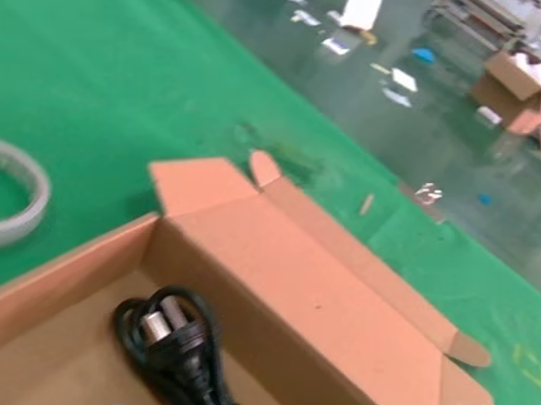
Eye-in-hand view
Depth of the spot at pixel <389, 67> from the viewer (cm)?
Roughly 378.6 cm from the viewpoint.
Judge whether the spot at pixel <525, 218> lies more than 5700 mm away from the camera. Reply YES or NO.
NO
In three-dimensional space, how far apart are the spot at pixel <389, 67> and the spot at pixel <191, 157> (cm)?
roughly 358.6 cm
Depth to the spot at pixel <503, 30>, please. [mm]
5934 mm from the camera.
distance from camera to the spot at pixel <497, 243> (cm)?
That's 259.7 cm.
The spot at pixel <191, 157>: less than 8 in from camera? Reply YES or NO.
NO
